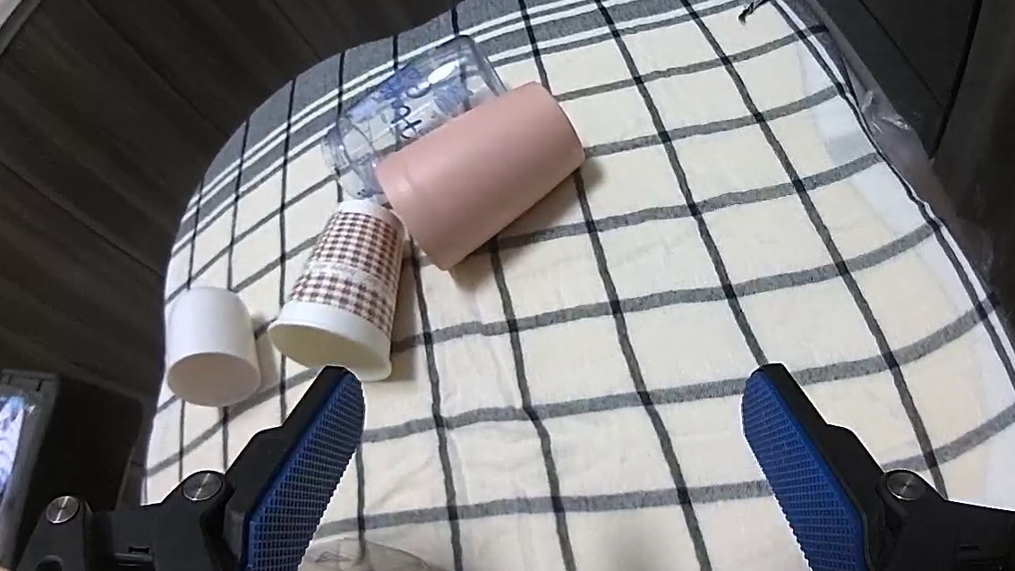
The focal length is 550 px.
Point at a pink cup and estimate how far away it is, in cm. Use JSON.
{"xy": [481, 168], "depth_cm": 29.5}
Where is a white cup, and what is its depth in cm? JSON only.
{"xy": [213, 366], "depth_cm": 30.0}
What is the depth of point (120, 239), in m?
0.87
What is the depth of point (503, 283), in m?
0.32
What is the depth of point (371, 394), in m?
0.31
